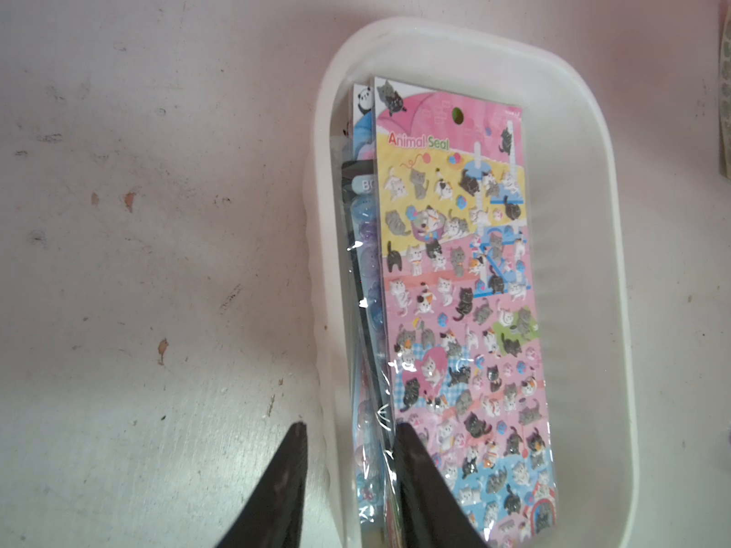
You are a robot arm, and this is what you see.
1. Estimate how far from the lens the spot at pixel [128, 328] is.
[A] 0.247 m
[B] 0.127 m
B
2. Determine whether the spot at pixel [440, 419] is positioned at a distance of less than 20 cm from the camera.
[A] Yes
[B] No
A
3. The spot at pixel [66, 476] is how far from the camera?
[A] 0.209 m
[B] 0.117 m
B
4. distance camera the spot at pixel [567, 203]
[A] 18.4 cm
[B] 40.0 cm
A
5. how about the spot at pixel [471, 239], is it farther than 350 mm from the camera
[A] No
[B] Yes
A
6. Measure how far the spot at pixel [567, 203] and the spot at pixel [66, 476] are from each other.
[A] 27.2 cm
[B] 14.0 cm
A
